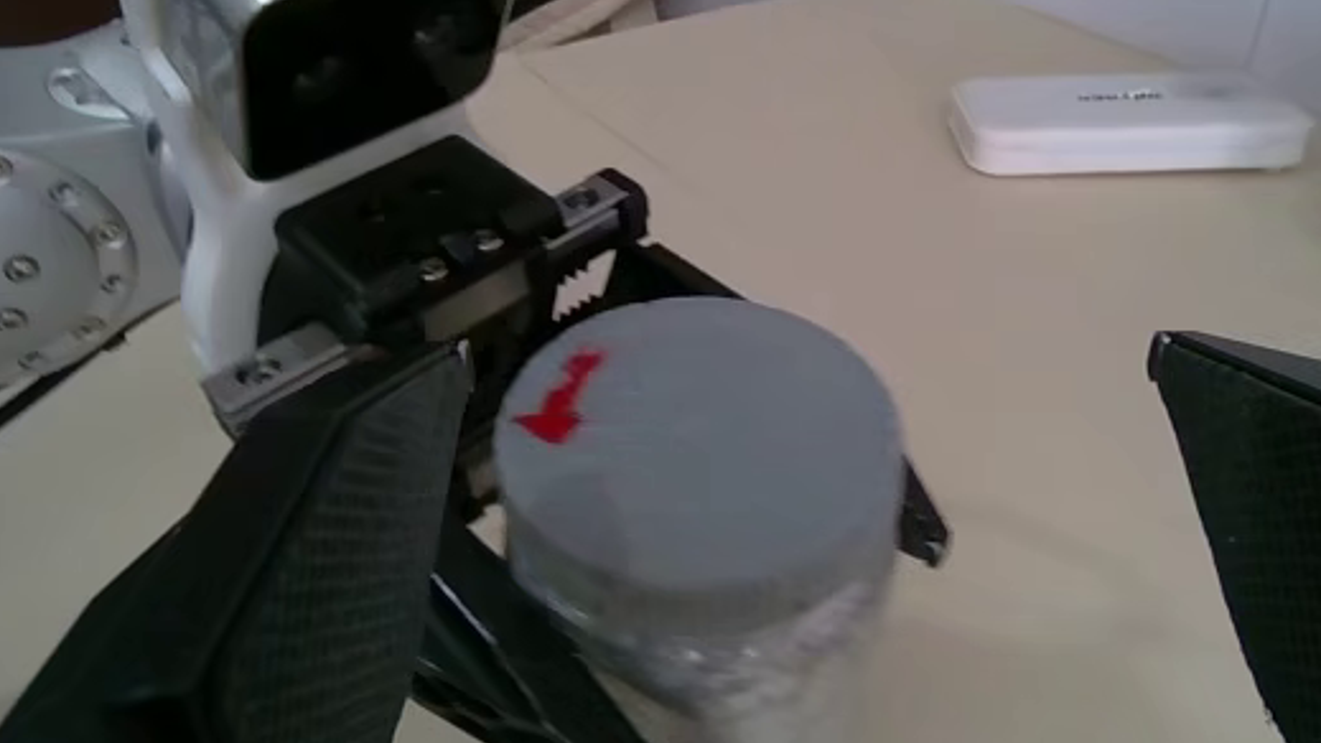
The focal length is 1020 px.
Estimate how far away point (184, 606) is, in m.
0.060
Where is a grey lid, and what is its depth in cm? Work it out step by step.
Location: (719, 492)
Edges: (497, 465), (902, 465)
Size in the image = 902 - 497 = 405 px
Real size: about 4.8 cm
Distance = focal length * real size / size in the image = 1020 * 4.8 / 405 = 12.1 cm
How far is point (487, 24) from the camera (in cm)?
14.6
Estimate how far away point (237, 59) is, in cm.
11.9
